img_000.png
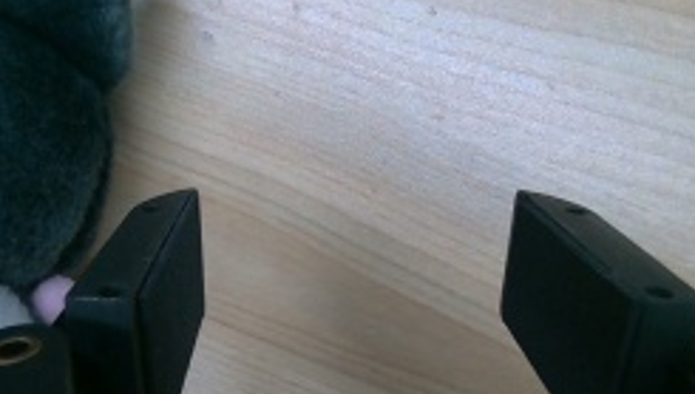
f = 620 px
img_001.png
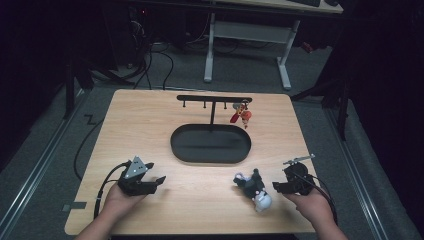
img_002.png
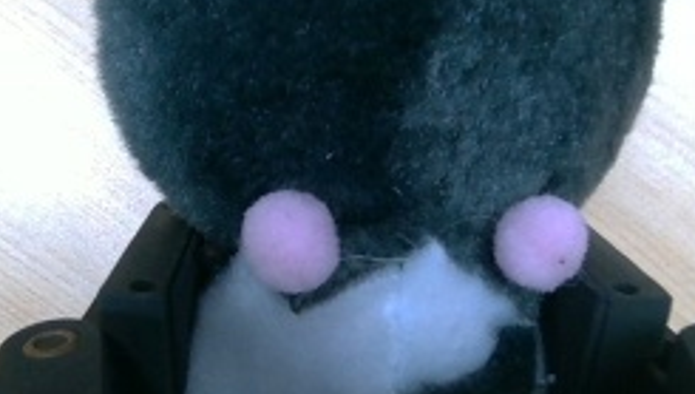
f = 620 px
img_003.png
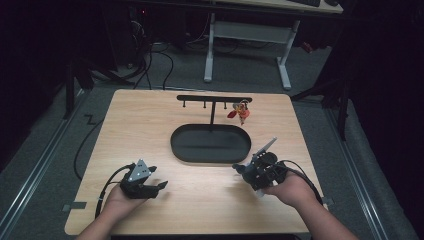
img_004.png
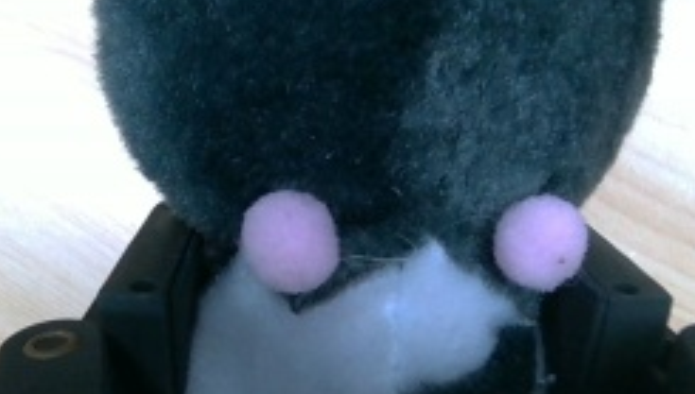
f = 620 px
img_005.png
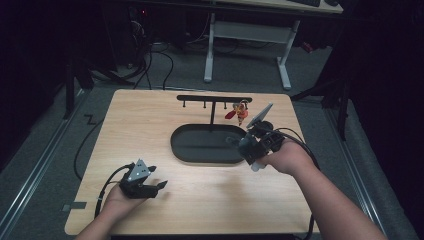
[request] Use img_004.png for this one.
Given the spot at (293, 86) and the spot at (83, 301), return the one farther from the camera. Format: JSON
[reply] {"value": "spot at (83, 301)"}
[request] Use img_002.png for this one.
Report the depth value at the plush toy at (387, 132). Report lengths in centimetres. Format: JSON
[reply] {"value_cm": 5.5}
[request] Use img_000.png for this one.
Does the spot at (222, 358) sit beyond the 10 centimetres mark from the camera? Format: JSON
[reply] {"value": true}
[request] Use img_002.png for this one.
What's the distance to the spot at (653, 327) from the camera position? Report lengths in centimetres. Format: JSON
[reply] {"value_cm": 7.4}
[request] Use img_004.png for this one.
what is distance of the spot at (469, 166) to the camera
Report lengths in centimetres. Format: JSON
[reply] {"value_cm": 5.8}
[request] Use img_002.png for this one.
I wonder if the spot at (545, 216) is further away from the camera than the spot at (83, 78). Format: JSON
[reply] {"value": false}
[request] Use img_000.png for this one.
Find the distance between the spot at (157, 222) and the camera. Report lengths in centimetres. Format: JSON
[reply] {"value_cm": 8.9}
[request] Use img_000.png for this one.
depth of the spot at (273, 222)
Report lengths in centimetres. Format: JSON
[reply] {"value_cm": 14.2}
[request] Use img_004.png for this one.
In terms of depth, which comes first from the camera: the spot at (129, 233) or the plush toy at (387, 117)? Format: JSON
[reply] {"value": "plush toy at (387, 117)"}
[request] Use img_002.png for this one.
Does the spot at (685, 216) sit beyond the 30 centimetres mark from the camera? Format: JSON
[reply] {"value": false}
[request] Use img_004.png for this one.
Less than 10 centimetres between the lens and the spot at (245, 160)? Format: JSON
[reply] {"value": true}
